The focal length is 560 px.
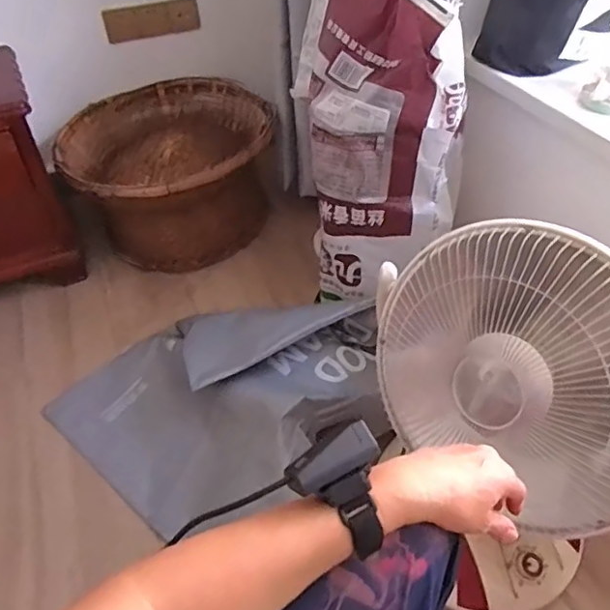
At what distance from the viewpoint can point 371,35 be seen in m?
0.853

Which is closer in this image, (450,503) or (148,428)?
(450,503)

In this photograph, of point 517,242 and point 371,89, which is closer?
point 517,242

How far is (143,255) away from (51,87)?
0.588 metres

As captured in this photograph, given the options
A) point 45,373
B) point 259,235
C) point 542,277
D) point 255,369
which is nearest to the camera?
point 542,277

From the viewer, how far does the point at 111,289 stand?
4.513ft

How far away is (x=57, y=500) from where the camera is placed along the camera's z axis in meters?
1.018

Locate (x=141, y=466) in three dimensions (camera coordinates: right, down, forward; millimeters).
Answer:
(-290, 283, 1032)

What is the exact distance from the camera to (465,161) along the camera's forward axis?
39.04 inches

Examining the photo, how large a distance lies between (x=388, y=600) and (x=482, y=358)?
1.111 ft

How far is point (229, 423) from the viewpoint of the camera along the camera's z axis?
99.1 centimetres

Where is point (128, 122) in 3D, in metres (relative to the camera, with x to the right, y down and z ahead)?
(-0.491, -0.514, 1.550)

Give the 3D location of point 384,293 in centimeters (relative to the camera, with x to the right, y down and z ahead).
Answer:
(11.9, -2.1, 83.8)

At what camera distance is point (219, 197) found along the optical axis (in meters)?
1.284

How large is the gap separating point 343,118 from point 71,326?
0.820m

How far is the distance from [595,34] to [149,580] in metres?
0.964

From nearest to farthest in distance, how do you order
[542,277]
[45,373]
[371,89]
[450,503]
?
[450,503]
[542,277]
[371,89]
[45,373]

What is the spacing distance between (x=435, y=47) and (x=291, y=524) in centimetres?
64.4

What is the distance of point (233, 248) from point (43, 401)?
54.8 centimetres

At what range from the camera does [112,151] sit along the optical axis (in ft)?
5.011

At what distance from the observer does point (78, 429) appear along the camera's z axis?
1.099 metres

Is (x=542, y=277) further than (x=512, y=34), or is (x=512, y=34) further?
(x=512, y=34)

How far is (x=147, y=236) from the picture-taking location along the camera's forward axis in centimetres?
133.3
